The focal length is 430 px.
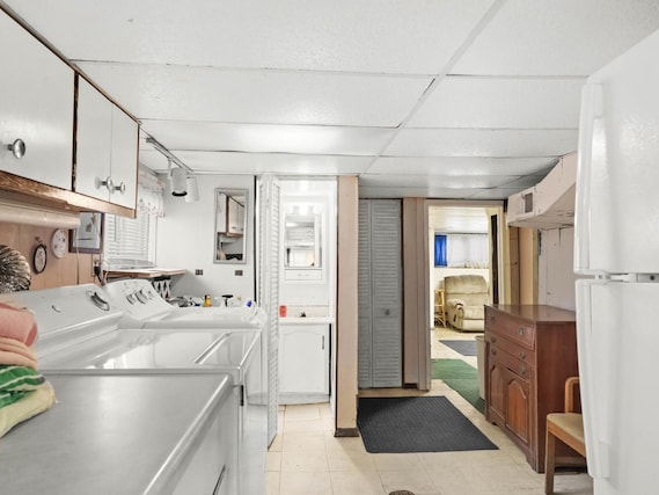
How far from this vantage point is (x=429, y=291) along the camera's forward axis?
4.41 m

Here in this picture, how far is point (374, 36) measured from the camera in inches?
49.8

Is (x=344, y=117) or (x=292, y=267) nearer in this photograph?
(x=344, y=117)

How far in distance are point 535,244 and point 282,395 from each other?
2.70m

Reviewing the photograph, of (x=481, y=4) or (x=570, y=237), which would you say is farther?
(x=570, y=237)

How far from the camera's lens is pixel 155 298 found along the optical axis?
2398 mm

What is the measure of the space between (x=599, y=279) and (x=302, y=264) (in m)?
3.37

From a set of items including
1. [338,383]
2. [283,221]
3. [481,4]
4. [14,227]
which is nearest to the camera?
[481,4]

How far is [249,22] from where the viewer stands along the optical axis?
3.90 ft

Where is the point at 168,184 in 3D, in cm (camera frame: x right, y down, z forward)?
(-126, -49, 335)

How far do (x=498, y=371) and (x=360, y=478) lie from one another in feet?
4.48

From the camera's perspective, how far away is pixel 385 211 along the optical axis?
4468 mm

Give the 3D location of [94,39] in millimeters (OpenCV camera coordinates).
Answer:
(-710, -626, 1287)

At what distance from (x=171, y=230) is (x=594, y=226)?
2993mm

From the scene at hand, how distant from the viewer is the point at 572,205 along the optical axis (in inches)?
109

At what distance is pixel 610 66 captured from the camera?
1057mm

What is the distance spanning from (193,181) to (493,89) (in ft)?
6.61

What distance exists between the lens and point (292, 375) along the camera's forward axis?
3861 millimetres

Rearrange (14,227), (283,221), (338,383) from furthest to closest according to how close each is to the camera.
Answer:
(283,221) → (338,383) → (14,227)

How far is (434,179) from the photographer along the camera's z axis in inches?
136

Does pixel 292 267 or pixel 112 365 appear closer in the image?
pixel 112 365

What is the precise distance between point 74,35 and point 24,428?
3.54 feet

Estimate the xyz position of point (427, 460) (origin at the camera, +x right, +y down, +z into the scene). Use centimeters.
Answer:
(64, 140, 282)
